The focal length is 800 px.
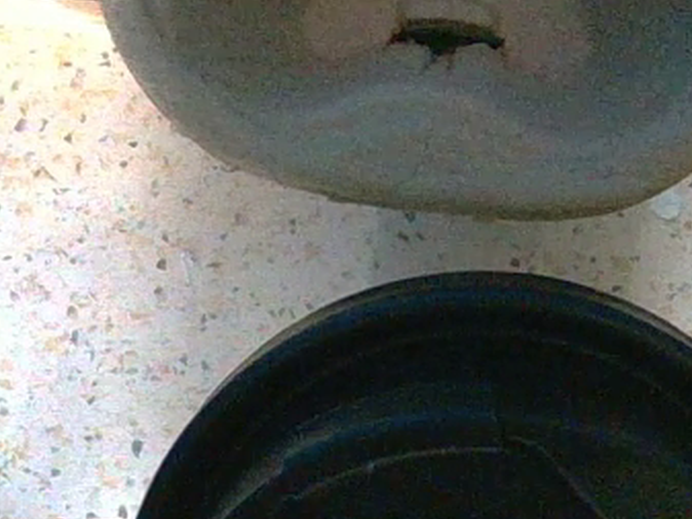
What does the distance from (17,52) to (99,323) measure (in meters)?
0.070

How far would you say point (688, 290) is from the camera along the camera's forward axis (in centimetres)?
19.1

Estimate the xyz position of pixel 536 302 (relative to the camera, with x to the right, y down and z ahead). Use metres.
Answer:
(0.022, 0.005, 0.089)

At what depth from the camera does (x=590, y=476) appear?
0.259 feet

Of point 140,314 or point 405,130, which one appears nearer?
point 405,130

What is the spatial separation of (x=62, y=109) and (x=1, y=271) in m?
0.045

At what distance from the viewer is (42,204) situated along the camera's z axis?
0.214 metres

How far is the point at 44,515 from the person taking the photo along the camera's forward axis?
0.735ft

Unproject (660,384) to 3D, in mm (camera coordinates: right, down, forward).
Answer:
(36, 14, 87)

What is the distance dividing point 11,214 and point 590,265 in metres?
0.147

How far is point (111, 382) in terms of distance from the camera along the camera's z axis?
21.7 cm

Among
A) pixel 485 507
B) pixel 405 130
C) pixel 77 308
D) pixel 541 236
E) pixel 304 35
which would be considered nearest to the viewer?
pixel 485 507

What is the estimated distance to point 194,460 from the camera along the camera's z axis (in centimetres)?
9.7

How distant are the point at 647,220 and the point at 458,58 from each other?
7.6 cm

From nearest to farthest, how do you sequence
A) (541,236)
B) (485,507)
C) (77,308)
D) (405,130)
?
(485,507) < (405,130) < (541,236) < (77,308)

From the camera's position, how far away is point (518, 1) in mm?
153

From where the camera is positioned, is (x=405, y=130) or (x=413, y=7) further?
(x=413, y=7)

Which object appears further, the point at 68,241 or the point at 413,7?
the point at 68,241

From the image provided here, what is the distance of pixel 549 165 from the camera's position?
0.116m

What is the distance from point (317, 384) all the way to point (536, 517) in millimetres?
29

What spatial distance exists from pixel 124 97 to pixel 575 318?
15.1cm

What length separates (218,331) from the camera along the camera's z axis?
210 mm

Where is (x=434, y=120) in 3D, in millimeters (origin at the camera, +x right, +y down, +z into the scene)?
(13, -21, 119)
